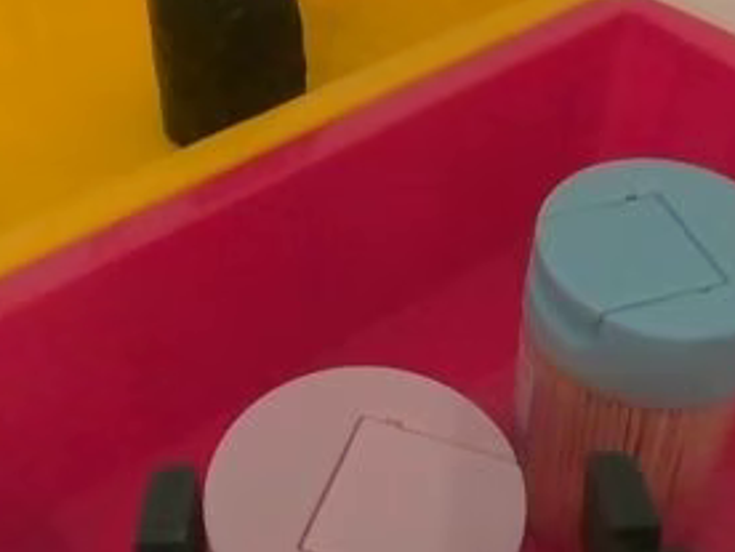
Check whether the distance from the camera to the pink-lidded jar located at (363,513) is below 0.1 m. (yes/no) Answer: no
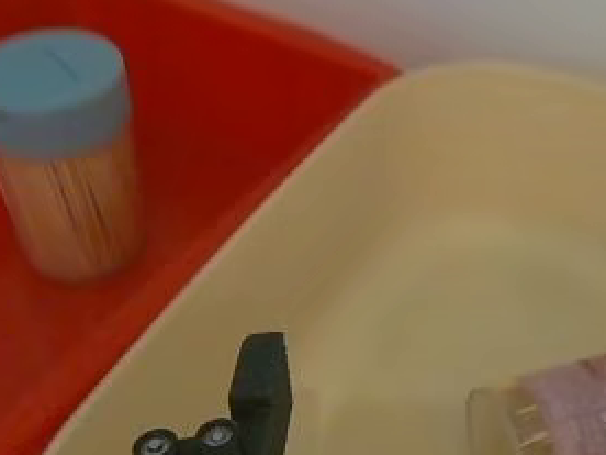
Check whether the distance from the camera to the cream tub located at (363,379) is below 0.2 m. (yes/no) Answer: no
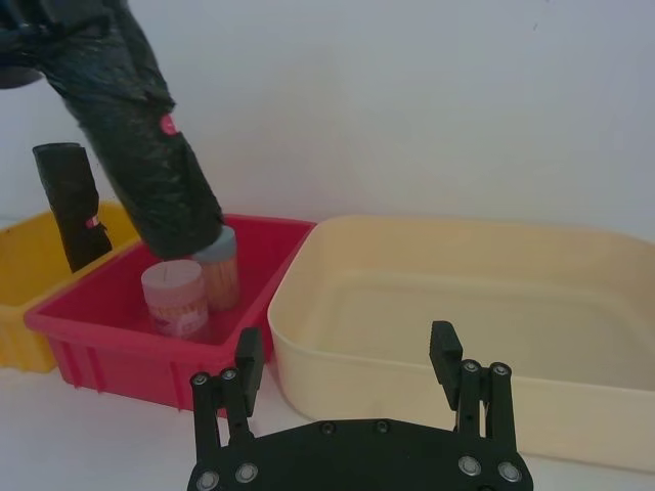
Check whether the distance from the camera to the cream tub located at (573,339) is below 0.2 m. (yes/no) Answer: no
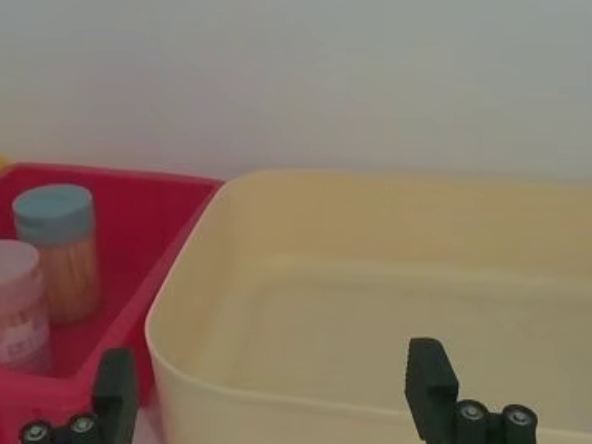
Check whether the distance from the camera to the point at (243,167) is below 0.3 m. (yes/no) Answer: no
